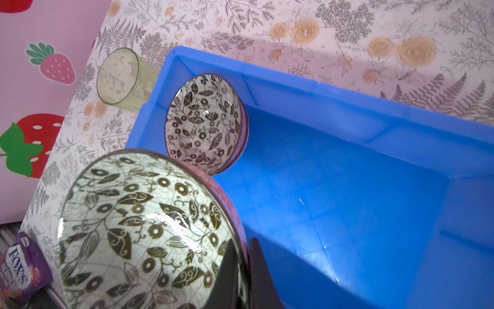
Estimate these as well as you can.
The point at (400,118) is ten centimetres above the table.
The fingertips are sixteen centimetres off the table.
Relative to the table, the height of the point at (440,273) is three centimetres.
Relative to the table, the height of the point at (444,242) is two centimetres.
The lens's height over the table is twenty-six centimetres.
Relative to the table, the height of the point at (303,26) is zero centimetres.
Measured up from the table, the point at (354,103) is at ten centimetres.
